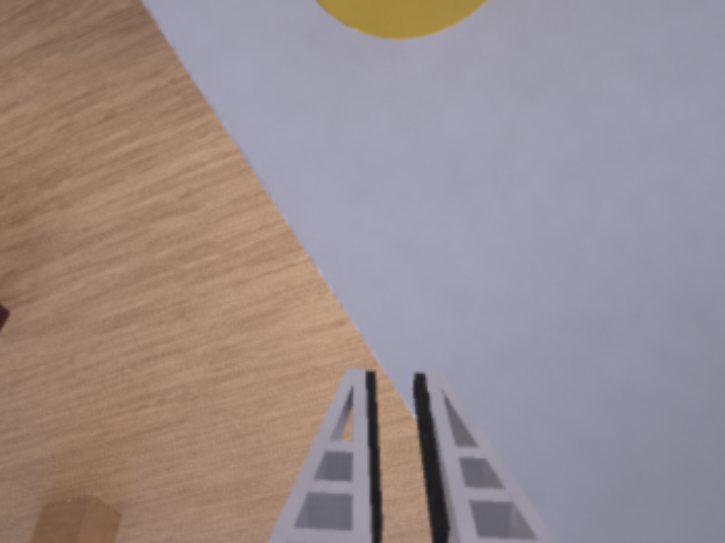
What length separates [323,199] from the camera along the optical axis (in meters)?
0.206

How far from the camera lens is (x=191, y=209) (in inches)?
54.66

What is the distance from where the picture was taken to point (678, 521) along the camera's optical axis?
0.365m

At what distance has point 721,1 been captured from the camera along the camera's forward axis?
167 millimetres

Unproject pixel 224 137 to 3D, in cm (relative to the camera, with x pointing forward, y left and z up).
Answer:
(126.7, 27.8, 26.9)

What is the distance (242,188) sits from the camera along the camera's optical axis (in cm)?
135.4

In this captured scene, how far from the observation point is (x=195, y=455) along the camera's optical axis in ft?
6.834

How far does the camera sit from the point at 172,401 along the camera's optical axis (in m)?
1.876

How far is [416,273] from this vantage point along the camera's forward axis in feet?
0.754

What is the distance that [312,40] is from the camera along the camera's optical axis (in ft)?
0.557

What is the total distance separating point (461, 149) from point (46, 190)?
135.8 centimetres

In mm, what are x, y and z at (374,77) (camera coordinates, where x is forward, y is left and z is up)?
(178, -3, 54)

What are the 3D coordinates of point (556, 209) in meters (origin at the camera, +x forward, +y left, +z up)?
(0.211, -0.063, 0.020)

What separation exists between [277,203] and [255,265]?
1320mm
